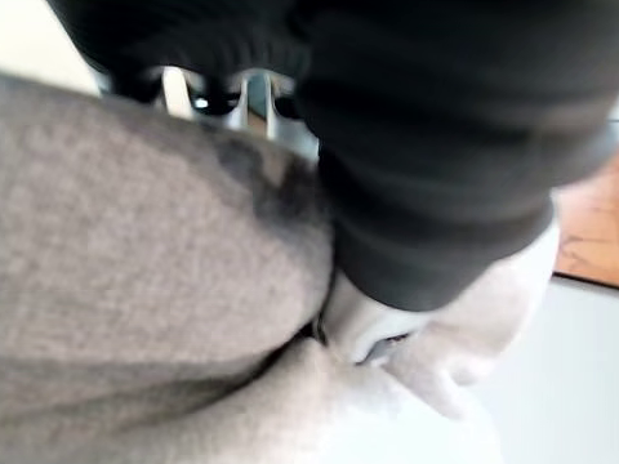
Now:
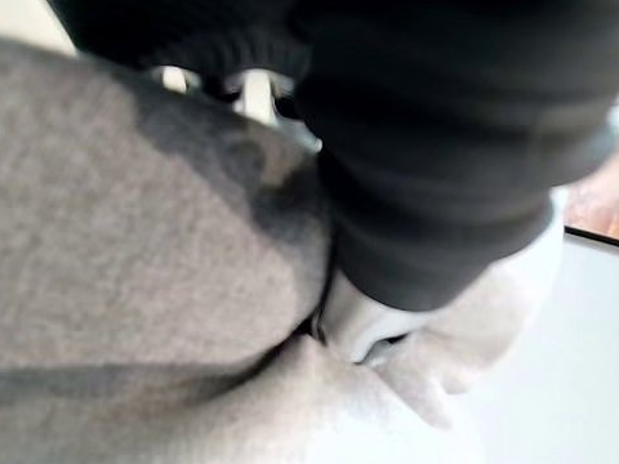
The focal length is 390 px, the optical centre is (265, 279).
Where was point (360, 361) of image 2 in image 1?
moved
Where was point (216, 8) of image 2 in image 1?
on the gripper
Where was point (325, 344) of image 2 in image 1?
moved
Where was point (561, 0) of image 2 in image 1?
on the gripper
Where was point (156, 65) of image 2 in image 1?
on the gripper
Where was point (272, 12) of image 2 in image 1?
on the gripper
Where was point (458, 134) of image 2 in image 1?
on the gripper
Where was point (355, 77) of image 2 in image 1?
on the gripper
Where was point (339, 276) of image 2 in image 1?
on the gripper
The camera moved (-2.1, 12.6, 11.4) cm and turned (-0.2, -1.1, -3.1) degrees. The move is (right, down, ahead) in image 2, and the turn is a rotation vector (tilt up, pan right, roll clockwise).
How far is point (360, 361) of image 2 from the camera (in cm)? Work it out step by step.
Match in image 1: it moved, so can't triangulate
Depth by eye ≈ 9.7 cm
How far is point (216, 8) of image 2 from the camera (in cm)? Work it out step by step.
Match in image 1: it moves with the camera, so can't triangulate
Depth by eye ≈ 6.0 cm
